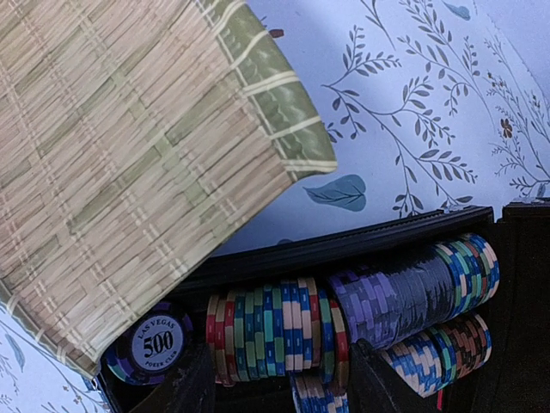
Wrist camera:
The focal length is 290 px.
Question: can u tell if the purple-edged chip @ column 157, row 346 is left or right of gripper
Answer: Left

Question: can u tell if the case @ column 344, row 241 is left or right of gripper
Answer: Right

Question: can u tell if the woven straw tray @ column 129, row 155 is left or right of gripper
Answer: Left

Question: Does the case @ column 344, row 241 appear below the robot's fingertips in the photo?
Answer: No

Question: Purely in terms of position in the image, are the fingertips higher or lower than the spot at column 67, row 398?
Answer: Higher

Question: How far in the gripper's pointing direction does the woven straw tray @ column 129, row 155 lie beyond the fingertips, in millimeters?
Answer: 33 mm

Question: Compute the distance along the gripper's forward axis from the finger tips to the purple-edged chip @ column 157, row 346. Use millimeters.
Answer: 8 mm

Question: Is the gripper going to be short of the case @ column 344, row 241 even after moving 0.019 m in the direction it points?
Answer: Yes

